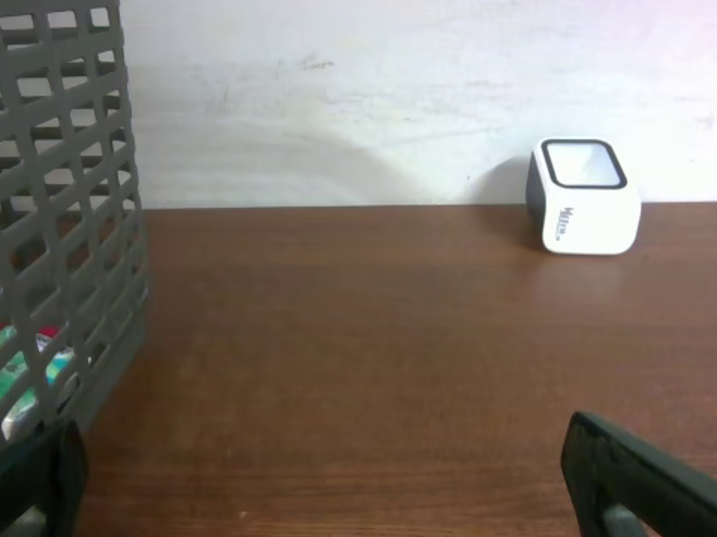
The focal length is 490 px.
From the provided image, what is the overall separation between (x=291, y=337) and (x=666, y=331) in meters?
0.306

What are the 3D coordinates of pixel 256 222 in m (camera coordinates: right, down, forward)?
(-0.127, -0.058, 0.598)

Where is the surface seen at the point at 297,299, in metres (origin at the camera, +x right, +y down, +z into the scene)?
(-0.057, 0.029, 0.448)

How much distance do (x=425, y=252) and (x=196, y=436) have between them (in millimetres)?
307

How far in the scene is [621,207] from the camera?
0.490 metres

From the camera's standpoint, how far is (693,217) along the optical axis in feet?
1.964

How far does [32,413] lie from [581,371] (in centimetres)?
35.1

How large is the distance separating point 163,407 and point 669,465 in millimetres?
321

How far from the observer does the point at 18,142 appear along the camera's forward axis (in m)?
0.192

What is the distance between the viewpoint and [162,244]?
0.547m

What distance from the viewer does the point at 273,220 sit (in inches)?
23.55

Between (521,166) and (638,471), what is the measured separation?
586mm

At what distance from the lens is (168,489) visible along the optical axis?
27.4 cm

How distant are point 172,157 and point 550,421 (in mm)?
524

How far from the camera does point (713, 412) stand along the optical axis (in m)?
0.332

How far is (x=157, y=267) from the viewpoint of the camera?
50.2 cm

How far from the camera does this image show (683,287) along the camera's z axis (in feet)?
1.525

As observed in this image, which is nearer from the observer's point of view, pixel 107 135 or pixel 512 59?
pixel 107 135

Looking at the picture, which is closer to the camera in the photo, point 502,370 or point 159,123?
point 502,370

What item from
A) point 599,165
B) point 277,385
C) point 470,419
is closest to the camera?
point 470,419

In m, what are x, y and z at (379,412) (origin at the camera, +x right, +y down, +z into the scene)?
(0.014, 0.097, 0.329)

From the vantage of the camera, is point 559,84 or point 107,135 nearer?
point 107,135

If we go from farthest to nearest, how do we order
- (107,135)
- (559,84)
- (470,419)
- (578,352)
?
(559,84) > (578,352) > (470,419) > (107,135)
